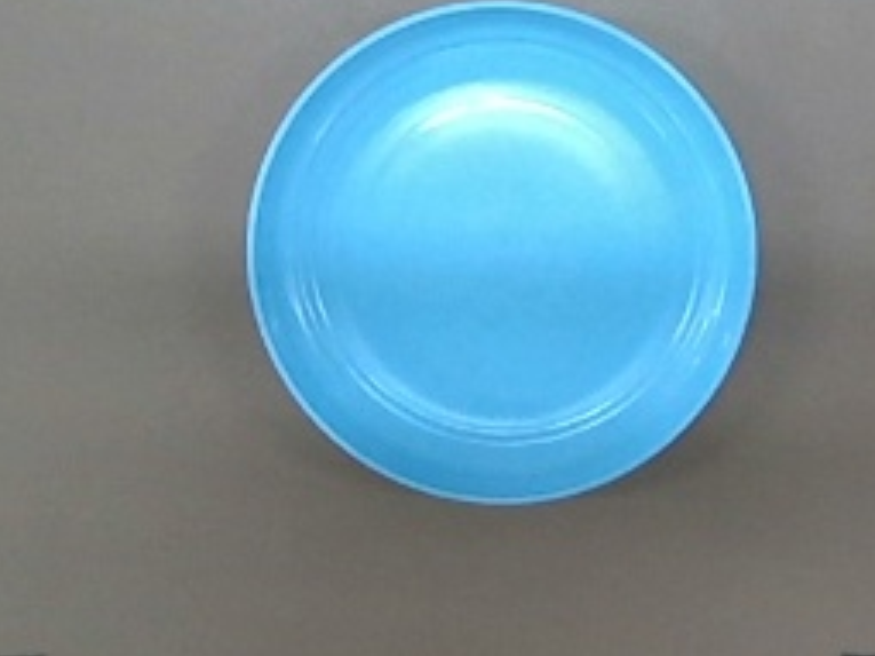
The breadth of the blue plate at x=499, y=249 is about 0.20 meters.
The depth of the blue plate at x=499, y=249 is 0.53 meters.
